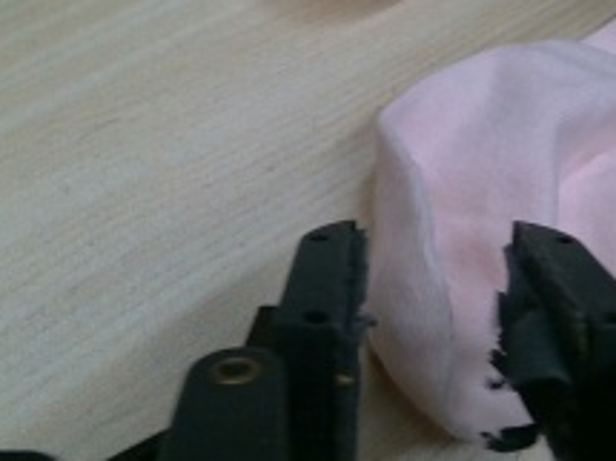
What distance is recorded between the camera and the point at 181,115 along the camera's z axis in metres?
0.143

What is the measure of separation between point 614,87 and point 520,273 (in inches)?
2.80

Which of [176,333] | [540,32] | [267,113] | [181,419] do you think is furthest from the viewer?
[540,32]

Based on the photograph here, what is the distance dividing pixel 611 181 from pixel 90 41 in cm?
12.4

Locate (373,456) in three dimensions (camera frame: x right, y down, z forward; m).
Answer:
(0.013, 0.043, 0.116)

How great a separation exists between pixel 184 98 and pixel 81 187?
31 millimetres

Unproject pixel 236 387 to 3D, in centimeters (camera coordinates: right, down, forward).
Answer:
(-0.8, 1.7, 6.8)

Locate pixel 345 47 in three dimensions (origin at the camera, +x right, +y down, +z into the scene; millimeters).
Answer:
(10, -46, 159)

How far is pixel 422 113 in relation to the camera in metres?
0.129

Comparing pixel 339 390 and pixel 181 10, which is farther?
pixel 181 10

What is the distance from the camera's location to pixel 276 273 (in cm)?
13.0

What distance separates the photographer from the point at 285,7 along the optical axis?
162mm

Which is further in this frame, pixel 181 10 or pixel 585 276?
pixel 181 10

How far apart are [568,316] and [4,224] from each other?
0.105 metres

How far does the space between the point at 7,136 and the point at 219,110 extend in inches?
1.70

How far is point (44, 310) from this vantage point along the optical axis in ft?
0.396

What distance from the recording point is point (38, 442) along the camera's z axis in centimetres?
11.1

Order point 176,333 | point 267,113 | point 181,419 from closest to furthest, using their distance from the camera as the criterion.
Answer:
1. point 181,419
2. point 176,333
3. point 267,113

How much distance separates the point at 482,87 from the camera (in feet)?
0.436

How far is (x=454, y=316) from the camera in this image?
10.5 centimetres

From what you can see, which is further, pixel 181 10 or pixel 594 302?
pixel 181 10

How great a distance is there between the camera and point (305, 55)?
6.12 inches

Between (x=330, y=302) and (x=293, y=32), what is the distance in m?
0.100
